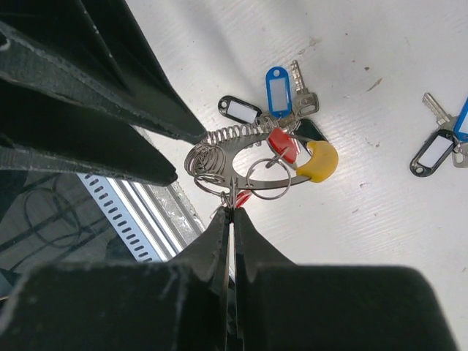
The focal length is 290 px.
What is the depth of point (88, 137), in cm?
13.3
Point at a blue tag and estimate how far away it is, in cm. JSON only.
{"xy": [278, 91], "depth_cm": 27.9}
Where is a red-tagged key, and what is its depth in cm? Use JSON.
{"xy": [280, 142], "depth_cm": 17.1}
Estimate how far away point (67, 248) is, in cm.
138.6
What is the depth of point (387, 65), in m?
0.249
